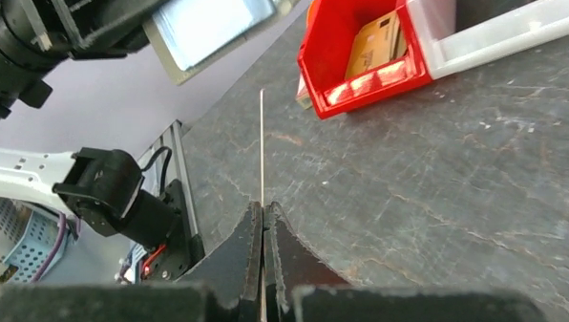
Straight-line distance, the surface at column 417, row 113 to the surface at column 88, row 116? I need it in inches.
24.0 in
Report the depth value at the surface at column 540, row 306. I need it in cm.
22.9 cm
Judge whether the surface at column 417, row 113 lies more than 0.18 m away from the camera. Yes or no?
yes
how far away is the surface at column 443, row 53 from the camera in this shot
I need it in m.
0.337 m
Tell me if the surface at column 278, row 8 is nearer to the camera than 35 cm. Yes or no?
yes
